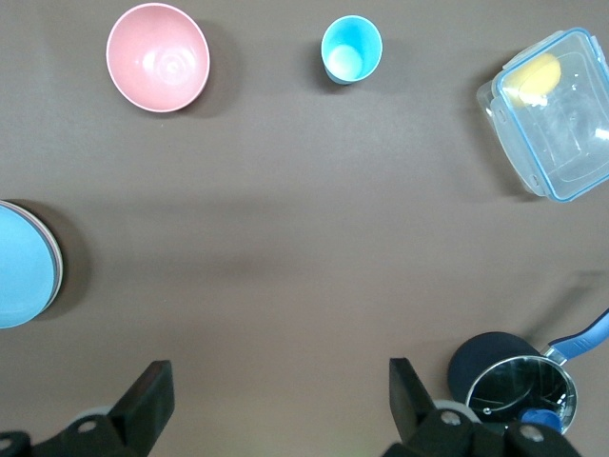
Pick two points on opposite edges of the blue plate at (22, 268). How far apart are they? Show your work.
True span ≈ 16.4 cm
Edges: (31, 212), (31, 319)
Span in pixels = 319 - 212 = 107 px
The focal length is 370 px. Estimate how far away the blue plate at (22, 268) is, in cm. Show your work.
Distance = focal length · true span / span in pixels = 370 · 16.4 / 107 = 56.7 cm
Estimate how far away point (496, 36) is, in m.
0.535
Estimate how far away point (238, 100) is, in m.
0.548
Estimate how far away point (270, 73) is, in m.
0.542
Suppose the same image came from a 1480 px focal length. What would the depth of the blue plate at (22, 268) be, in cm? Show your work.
Distance = focal length · true span / span in pixels = 1480 · 16.4 / 107 = 226.8 cm
